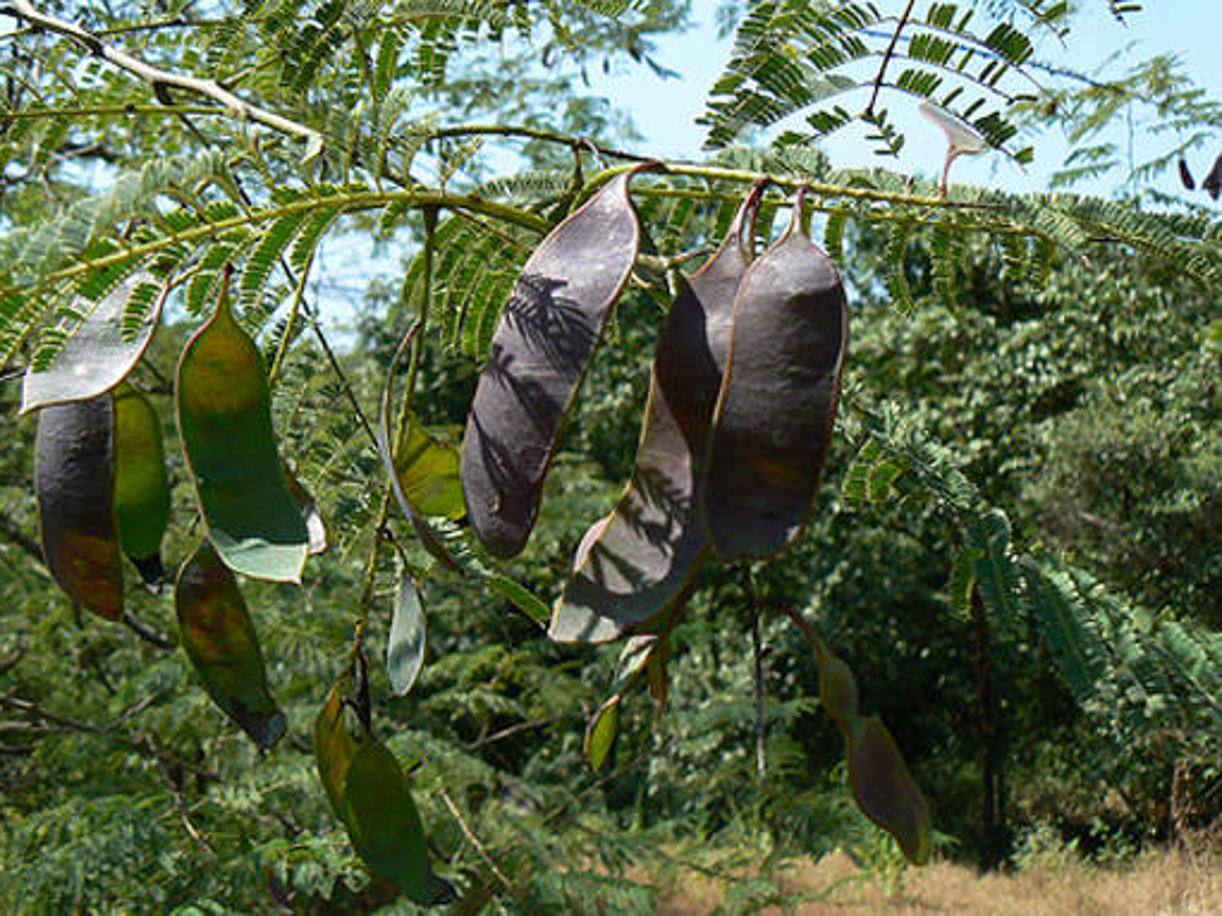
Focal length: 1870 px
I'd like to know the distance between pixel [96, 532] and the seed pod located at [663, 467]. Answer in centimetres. 15.1 centimetres
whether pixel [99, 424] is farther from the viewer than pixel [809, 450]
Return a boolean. true
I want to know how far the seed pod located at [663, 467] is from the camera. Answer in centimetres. 42.7 centimetres
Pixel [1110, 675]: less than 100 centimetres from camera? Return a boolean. true
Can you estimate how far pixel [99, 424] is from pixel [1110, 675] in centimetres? 34.6 centimetres
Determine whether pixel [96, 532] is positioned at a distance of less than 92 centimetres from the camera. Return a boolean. true
